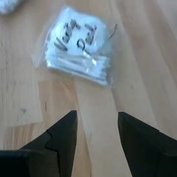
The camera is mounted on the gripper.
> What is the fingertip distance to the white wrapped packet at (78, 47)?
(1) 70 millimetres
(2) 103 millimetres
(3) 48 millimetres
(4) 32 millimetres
2
